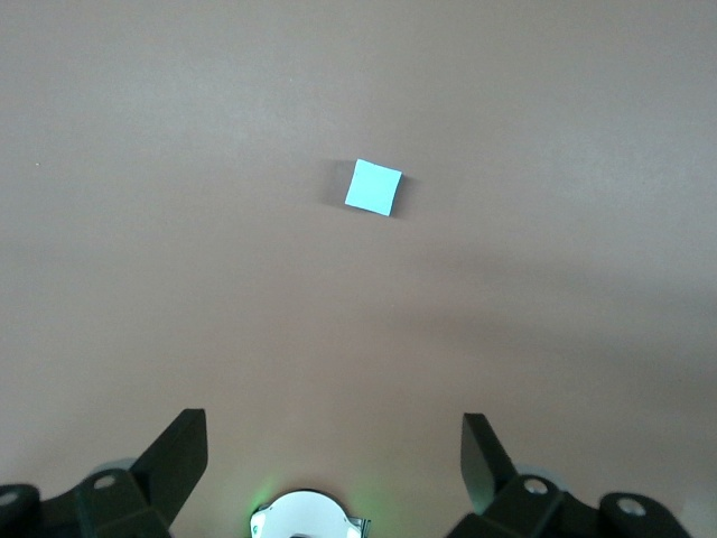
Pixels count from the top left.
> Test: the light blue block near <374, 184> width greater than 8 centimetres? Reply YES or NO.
NO
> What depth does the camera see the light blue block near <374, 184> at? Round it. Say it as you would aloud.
fifty-six centimetres
